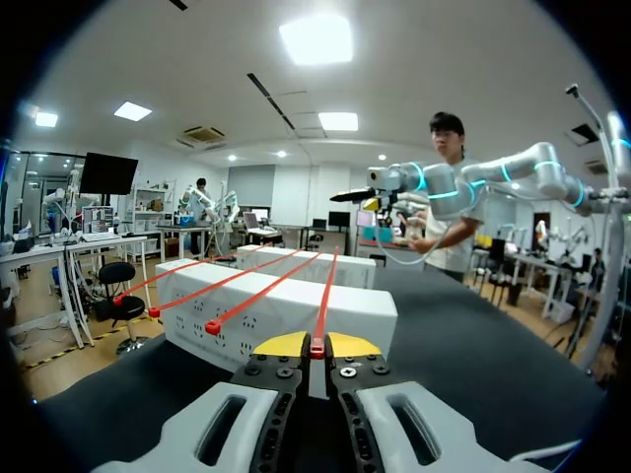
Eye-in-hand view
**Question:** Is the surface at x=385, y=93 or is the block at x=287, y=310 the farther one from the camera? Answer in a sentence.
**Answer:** Seen from the camera, of the surface at x=385, y=93 and the block at x=287, y=310 the further one is the surface at x=385, y=93.

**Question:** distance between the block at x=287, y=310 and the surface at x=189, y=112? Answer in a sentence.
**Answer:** distance from the block at x=287, y=310 to the surface at x=189, y=112 is roughly 3709 mm

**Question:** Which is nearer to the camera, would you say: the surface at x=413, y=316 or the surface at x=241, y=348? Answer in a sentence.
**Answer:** Of the surface at x=413, y=316 and the surface at x=241, y=348, nearest the camera position is the surface at x=241, y=348.

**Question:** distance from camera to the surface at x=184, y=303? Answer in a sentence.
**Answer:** The photo places the surface at x=184, y=303 at a depth of 196 mm.

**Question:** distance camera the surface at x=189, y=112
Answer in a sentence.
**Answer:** The estimated depth of the surface at x=189, y=112 from the camera is 2369 mm.

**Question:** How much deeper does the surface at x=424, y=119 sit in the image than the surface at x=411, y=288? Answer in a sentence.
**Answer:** From the camera, the surface at x=424, y=119 is more distant than the surface at x=411, y=288 by 1874 mm.

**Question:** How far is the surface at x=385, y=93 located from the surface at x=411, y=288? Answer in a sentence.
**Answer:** The estimated distance from the surface at x=411, y=288 to the surface at x=385, y=93 is 2544 mm.

